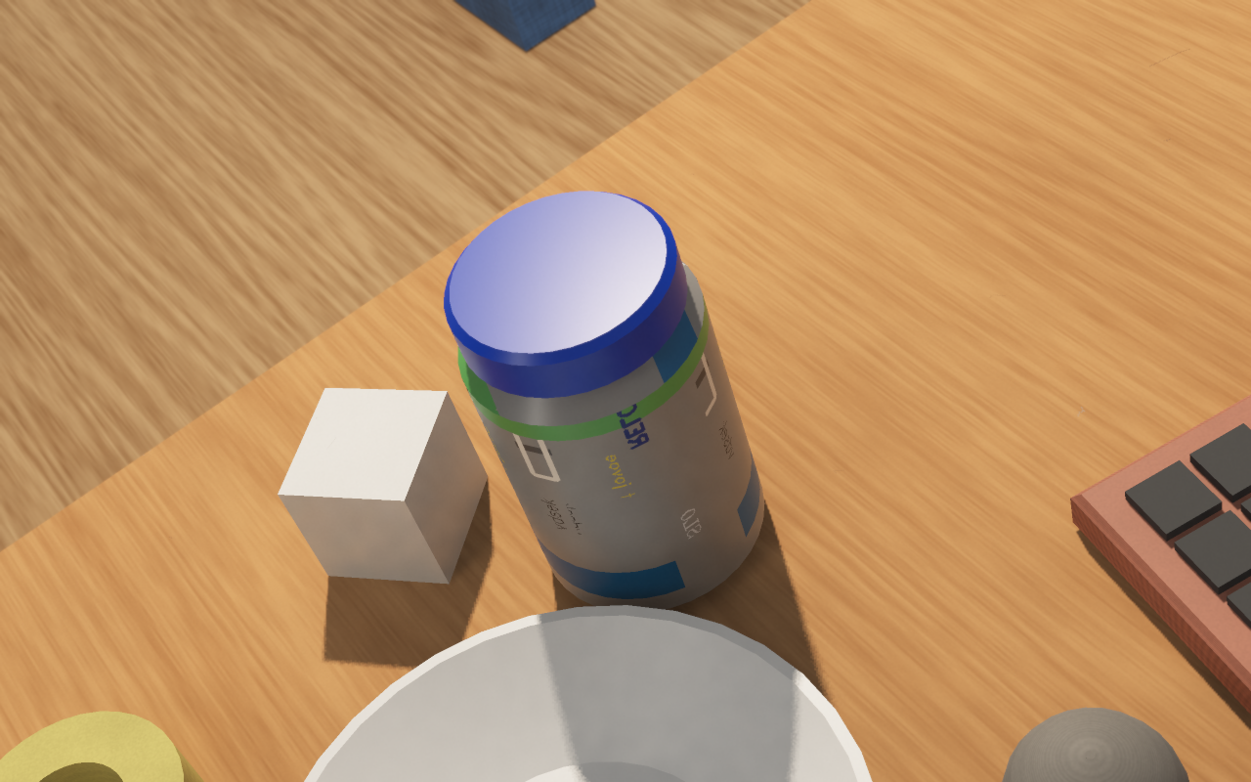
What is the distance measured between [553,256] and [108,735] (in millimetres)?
172

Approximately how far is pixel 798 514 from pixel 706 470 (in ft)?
0.171

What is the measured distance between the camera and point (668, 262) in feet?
1.358

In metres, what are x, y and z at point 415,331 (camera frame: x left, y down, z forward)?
(0.065, -0.018, 0.570)

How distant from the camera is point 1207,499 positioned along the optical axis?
0.437m

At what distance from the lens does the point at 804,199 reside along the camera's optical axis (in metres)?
0.566

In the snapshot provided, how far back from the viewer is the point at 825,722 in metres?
0.415

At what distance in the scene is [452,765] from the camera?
44.8 cm

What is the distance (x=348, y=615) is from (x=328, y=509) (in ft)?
0.112

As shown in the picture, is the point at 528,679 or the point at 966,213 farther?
the point at 966,213

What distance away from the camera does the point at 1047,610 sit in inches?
17.63

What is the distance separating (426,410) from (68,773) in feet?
0.429

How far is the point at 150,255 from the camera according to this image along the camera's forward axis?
202.6cm

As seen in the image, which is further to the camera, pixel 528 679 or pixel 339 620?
pixel 339 620

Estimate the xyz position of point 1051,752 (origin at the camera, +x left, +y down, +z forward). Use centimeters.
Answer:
(-8.8, 7.5, 38.0)

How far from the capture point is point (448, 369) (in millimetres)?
555

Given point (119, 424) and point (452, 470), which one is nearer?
point (452, 470)
